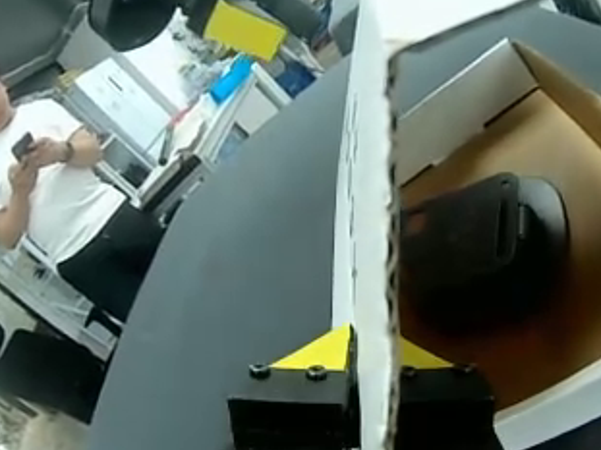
1. Is the distance from the camera to the point at (203, 85) smaller than the distance from the camera to the point at (41, 393)?
Nope.
2. Does the point at (87, 340) appear closer to the camera than the point at (474, 203) in this picture?
Nope.
3. What is the depth value of the point at (196, 87)? Round it. Reply in plain English.
Close to 4.4 m.
4. Give the 3D distance separating the point at (203, 85) and the point at (196, 87). Round it. Reply in plain English.
Close to 0.1 m.
5. Can you estimate how far the point at (87, 340) is from the point at (41, 393)? Round it. Reply in plain English.
That's roughly 1.5 m.
